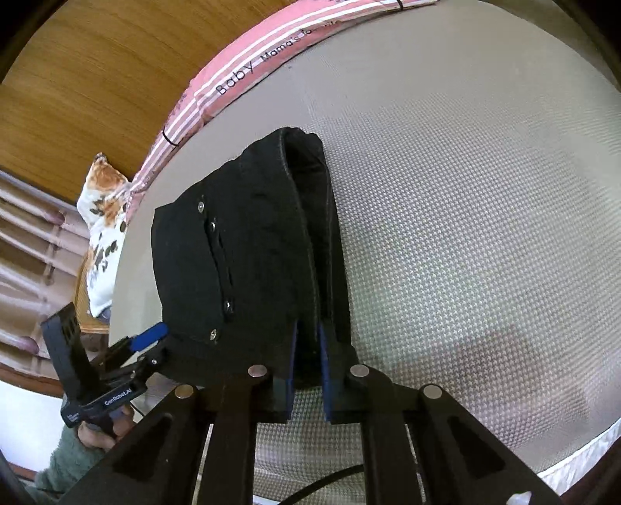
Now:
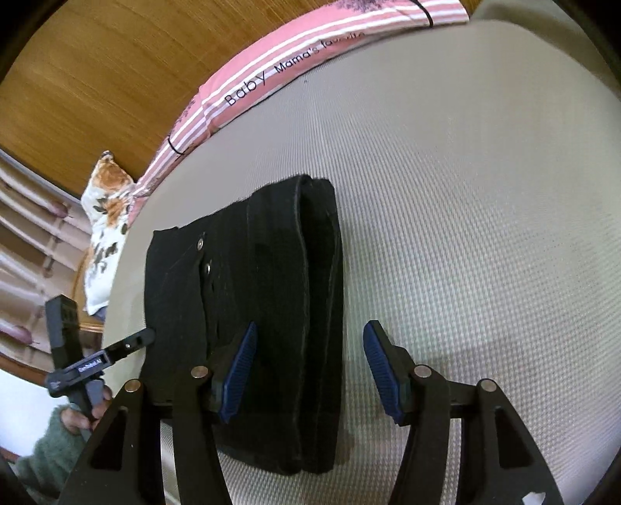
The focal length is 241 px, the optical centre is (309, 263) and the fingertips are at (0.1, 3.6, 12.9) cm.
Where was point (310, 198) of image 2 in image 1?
[297, 148]
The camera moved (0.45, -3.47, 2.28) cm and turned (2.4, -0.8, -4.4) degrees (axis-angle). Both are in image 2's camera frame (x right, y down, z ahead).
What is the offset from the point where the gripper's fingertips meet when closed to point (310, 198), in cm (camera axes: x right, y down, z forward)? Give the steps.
Same point in image 1: (297, 148)
Lens distortion: too large to triangulate
Depth by eye: about 14.9 cm
Right of the camera = (x - centre x) * depth / focal length = (310 - 309) * 14.9 / 241 = 0.1 cm
Down from the camera = (y - centre y) * depth / focal length = (198 - 263) * 14.9 / 241 = -4.0 cm
From the fingertips = (right, down, depth) - fingertips = (0.1, -4.0, 14.9) - (0.1, 3.6, 12.9) = (0.0, -7.6, 2.0) cm
Between the fingers? no
